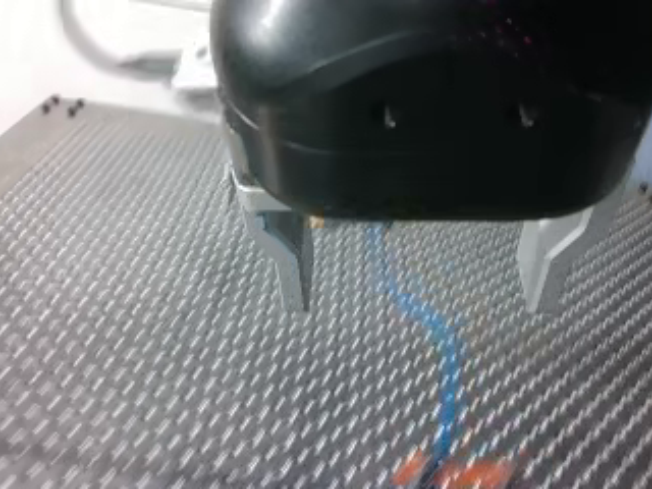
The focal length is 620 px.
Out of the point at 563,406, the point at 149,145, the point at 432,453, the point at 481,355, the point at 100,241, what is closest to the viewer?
the point at 432,453

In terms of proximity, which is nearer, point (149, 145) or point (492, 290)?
point (492, 290)

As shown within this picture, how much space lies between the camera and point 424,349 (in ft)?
1.619

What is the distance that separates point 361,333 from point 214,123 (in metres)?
0.428

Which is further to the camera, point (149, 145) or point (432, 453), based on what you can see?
point (149, 145)

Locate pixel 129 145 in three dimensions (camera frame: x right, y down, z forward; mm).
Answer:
(-224, -113, 732)

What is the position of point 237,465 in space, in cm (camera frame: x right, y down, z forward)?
(-5.4, 13.6, 38.3)

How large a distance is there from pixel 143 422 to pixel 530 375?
0.950ft

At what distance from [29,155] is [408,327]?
0.443 metres

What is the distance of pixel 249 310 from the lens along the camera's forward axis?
0.508 m

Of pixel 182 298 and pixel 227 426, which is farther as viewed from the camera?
pixel 182 298

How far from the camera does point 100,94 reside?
2.767 ft

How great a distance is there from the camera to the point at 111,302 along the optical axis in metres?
0.496

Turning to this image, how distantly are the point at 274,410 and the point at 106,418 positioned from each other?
10.5cm

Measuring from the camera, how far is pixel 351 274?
22.42 inches

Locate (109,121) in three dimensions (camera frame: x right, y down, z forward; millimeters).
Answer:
(-262, -149, 778)

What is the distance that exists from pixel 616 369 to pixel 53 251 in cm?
48.2

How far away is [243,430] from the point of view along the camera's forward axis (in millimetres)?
405

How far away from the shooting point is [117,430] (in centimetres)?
39.6

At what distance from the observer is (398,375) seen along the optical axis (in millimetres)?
464

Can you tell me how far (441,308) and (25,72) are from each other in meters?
0.668

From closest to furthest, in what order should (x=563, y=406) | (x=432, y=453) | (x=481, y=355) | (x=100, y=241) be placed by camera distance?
(x=432, y=453)
(x=563, y=406)
(x=481, y=355)
(x=100, y=241)

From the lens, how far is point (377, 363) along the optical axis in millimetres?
474
